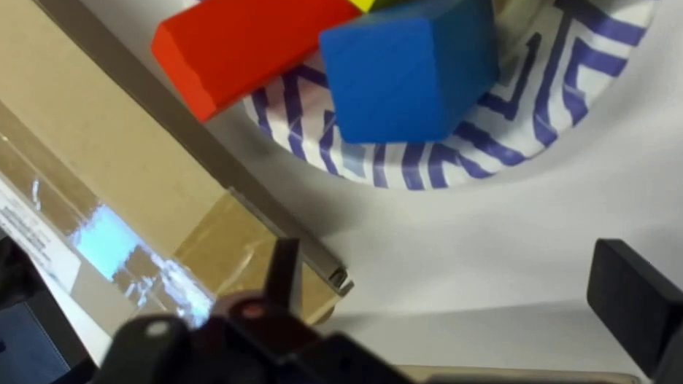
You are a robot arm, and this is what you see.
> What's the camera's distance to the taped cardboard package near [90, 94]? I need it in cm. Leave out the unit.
19.1
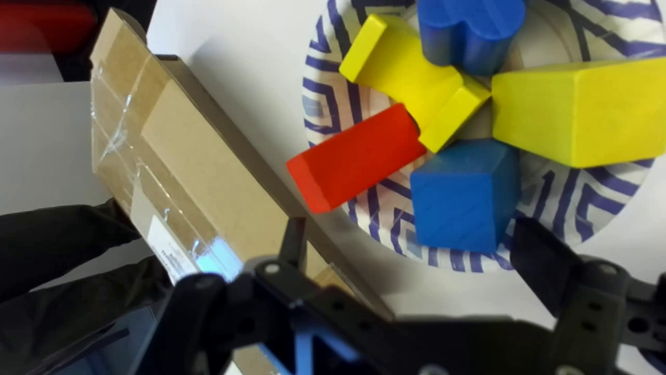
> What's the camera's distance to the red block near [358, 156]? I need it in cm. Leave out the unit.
17.0
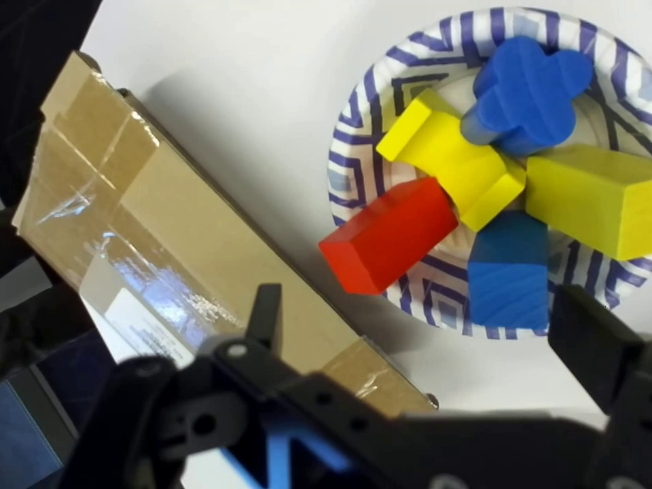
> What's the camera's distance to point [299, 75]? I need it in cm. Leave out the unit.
26.7
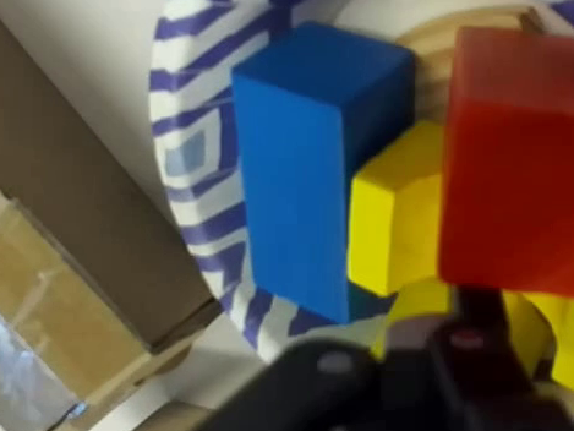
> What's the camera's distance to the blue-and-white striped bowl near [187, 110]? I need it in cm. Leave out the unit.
20.6
